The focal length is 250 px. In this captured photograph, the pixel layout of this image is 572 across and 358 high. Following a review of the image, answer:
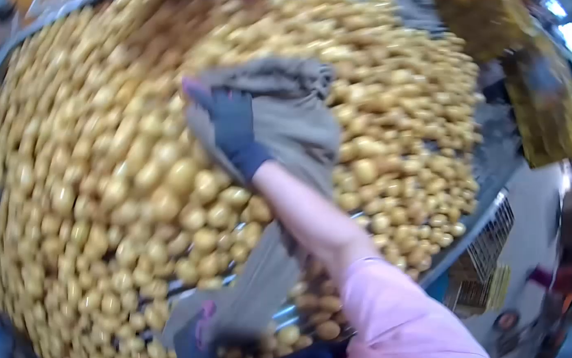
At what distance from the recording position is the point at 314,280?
1.510 feet

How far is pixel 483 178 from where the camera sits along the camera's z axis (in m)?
0.674

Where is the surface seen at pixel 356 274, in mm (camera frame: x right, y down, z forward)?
(77, 107, 259)

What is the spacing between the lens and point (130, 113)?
1.232 ft

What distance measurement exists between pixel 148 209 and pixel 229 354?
30.8cm

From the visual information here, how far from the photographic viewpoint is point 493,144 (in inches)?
26.73

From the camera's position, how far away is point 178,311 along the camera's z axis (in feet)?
1.239

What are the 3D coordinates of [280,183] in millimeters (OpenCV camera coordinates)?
(-8, 6, 363)

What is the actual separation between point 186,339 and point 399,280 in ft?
0.979

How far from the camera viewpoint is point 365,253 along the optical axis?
11.26 inches

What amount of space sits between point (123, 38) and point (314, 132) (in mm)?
461

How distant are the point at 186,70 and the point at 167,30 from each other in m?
0.119

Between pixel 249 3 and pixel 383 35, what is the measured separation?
1.164ft

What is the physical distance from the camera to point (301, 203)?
1.142ft

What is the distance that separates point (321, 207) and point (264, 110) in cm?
19.7

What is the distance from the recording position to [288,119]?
0.434 meters

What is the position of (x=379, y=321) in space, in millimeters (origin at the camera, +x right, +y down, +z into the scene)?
(83, 133, 194)

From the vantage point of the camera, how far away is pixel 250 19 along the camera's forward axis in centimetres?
46.5
